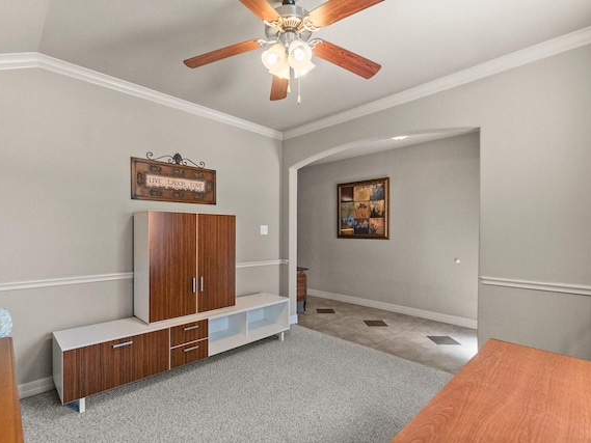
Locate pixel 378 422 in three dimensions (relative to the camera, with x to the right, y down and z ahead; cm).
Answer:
(58, 140, 212)

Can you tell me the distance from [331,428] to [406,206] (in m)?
3.50

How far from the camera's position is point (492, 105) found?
2.53 metres

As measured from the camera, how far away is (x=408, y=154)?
471 centimetres

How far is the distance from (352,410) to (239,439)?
846 millimetres

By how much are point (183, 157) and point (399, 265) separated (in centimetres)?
353

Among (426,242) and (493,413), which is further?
(426,242)

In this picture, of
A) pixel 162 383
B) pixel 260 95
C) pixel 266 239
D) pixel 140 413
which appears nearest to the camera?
pixel 140 413

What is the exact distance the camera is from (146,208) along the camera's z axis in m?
2.96

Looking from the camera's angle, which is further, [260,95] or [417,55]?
[260,95]

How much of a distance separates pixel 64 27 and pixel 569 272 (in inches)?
153

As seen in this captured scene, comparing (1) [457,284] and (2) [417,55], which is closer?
(2) [417,55]

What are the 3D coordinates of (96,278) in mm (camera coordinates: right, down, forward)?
(-1765, 505, 2614)

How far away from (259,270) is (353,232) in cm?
209

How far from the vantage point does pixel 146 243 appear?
102 inches

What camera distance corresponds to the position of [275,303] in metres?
3.53

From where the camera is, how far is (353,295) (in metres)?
5.36

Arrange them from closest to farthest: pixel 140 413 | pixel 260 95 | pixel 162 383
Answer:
pixel 140 413, pixel 162 383, pixel 260 95

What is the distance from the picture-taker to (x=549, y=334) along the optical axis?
227cm

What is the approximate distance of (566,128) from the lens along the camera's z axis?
2.22 meters

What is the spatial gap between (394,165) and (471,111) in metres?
2.22

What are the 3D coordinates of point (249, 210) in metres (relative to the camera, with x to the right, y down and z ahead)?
(-0.59, -0.15, 3.88)

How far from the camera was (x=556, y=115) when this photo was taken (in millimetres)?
2260
